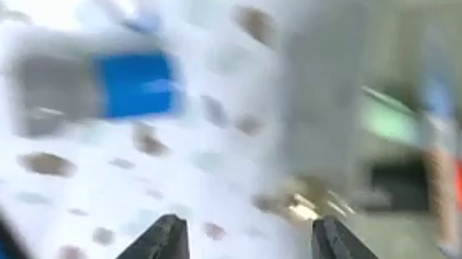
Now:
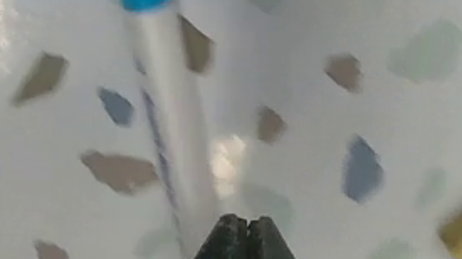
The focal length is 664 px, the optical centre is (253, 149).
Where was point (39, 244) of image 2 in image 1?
out of view
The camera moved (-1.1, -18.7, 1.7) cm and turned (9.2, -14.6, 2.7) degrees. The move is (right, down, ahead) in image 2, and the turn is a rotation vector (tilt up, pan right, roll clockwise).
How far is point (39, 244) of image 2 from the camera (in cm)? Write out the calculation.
In image 1: out of view, so can't triangulate
Depth by eye: about 18.7 cm
